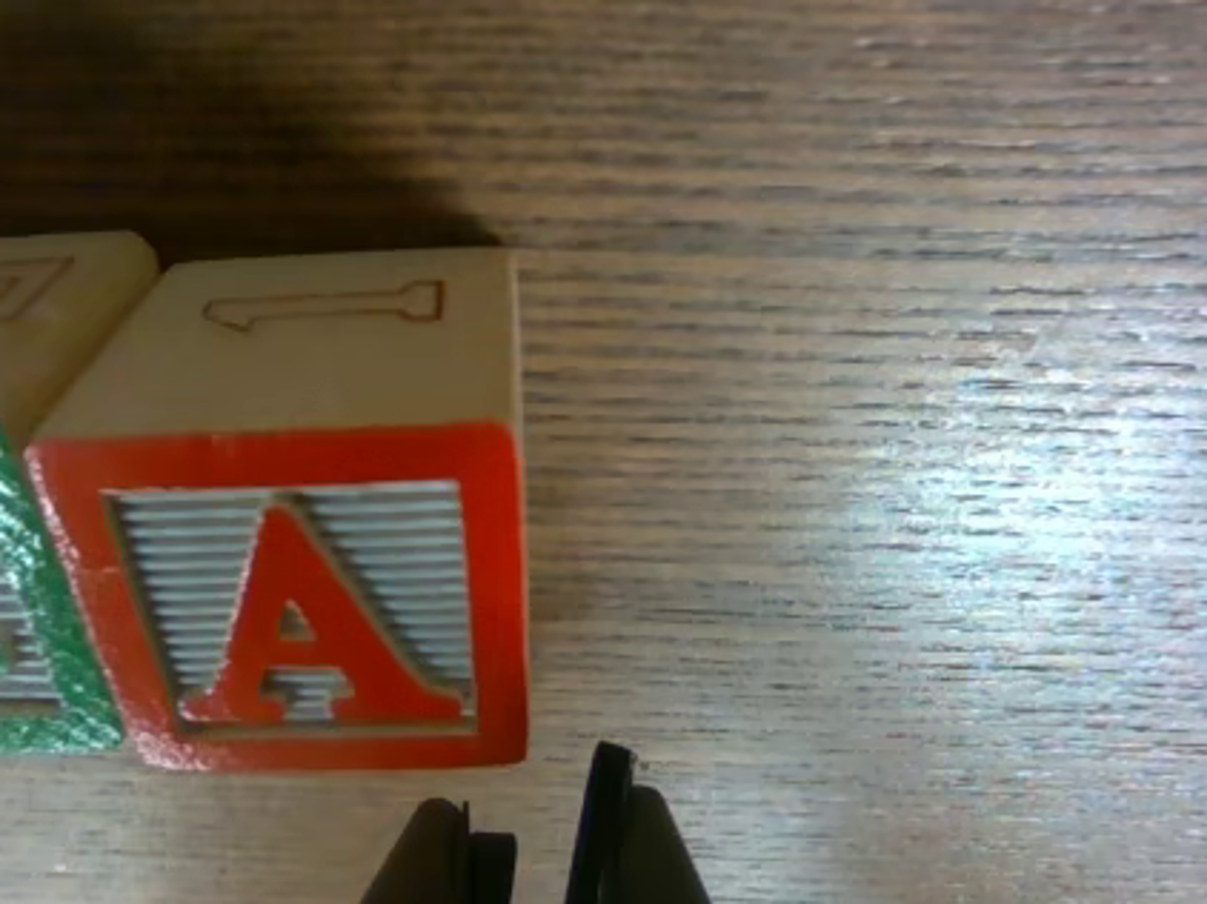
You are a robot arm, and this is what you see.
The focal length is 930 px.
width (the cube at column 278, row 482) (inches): 1
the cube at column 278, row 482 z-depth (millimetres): 57
